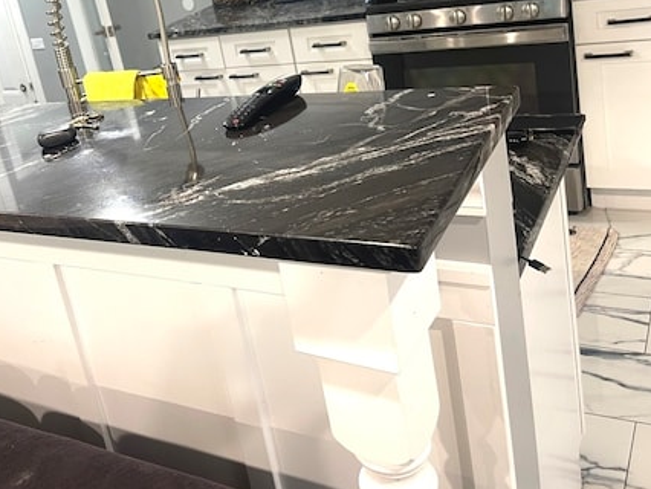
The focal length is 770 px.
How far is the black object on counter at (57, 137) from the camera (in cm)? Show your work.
Edges: (37, 143), (76, 132)
True size across the view ≈ 7.2 cm
Apparent size = √((76 − 37)² + (143 − 132)²) = 41 px
Distance from the camera = focal length × true size / apparent size = 770 × 7.2 / 41 = 135.2 cm
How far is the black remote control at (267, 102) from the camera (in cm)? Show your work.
Edges: (224, 128), (301, 78)
True size across the view ≈ 15.6 cm
Apparent size = √((301 − 224)² + (128 − 78)²) = 92 px
Distance from the camera = focal length × true size / apparent size = 770 × 15.6 / 92 = 130.6 cm
